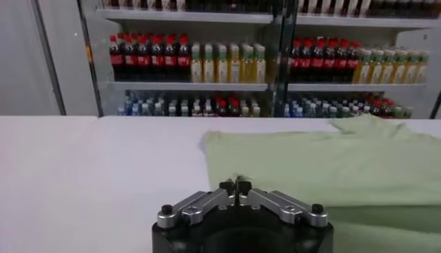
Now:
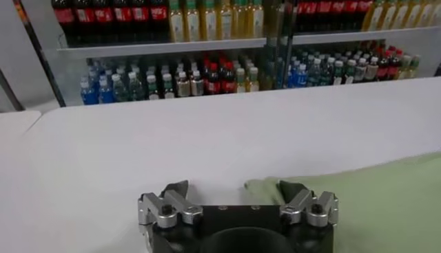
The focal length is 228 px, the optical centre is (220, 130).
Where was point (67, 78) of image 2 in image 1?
[109, 103]
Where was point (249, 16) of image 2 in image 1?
[254, 67]
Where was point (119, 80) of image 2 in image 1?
[147, 108]
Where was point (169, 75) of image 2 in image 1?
[186, 108]
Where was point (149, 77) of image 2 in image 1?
[170, 107]
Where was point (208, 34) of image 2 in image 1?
[220, 78]
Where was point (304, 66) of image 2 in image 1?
[301, 109]
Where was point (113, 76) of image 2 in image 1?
[143, 105]
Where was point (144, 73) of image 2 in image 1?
[167, 104]
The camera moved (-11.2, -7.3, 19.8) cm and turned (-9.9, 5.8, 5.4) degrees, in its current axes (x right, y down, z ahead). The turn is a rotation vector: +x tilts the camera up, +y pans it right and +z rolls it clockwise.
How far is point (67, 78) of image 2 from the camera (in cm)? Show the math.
Match in image 1: (109, 103)
Lens distortion: small
With the camera's turn undone = (109, 103) rotated by (9.9, -5.8, -5.4) degrees = (70, 72)
Shift in y = 72 − 78 = -6 px, too small to triangulate
Depth by eye ≈ 99.0 cm
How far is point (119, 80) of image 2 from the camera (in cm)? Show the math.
Match in image 1: (147, 108)
Lens distortion: small
With the camera's turn undone = (147, 108) rotated by (9.9, -5.8, -5.4) degrees = (114, 74)
Shift in y = 74 − 80 = -6 px, too small to triangulate
Depth by eye ≈ 102.4 cm
